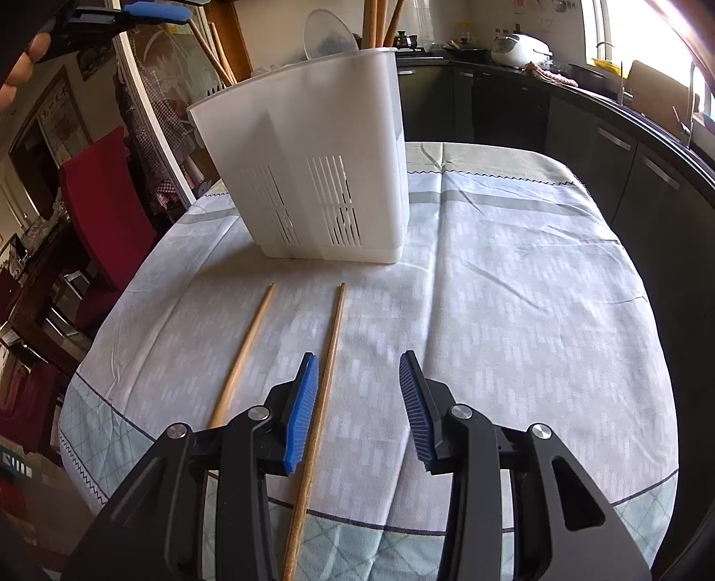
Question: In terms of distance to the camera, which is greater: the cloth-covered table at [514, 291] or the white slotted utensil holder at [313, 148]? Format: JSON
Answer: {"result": "cloth-covered table"}

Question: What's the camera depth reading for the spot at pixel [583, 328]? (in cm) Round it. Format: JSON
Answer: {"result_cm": 15}

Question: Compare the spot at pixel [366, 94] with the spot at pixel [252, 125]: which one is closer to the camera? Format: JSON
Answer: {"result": "spot at pixel [366, 94]"}

